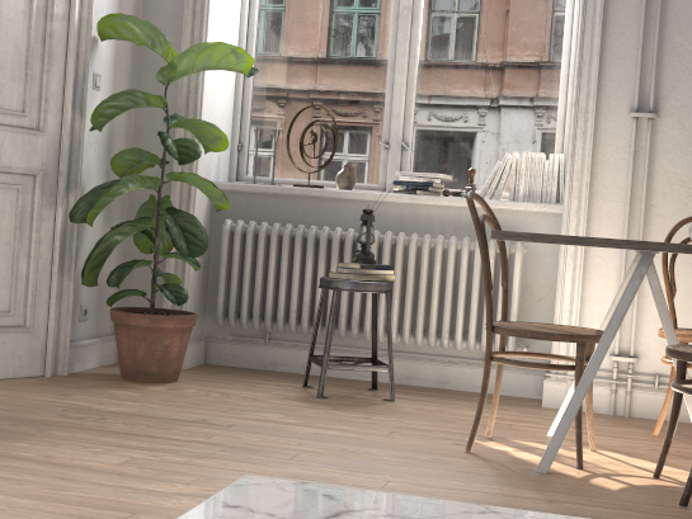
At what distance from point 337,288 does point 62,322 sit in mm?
1236

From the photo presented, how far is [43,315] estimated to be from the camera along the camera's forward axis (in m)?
4.94

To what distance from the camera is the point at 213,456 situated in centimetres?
357

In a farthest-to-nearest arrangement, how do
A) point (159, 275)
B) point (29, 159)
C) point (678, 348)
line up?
1. point (159, 275)
2. point (29, 159)
3. point (678, 348)

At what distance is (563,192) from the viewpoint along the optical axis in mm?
5414

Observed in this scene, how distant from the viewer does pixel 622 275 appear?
5060 millimetres

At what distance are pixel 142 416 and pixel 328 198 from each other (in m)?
1.89

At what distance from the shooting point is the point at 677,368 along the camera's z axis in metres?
3.70

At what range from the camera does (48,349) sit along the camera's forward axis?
4.96 meters

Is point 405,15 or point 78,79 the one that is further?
point 405,15

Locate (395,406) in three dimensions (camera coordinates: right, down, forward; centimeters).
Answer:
(21, 63, 486)

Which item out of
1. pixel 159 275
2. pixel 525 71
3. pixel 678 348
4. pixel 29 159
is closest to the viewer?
pixel 678 348

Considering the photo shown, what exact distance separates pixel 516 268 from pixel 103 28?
219cm

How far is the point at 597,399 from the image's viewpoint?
201 inches

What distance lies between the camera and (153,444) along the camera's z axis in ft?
12.0

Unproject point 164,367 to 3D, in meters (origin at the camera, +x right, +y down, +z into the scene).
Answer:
(-0.81, 0.48, 5.01)

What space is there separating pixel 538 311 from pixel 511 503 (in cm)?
231

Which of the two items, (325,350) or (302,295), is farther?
(302,295)

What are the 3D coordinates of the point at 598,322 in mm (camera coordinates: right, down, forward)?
(1149, 289, 5127)

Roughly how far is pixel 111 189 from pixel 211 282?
1098 mm

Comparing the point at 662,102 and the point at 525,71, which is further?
the point at 525,71

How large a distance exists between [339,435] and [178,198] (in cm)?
193

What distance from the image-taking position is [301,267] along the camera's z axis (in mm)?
5590
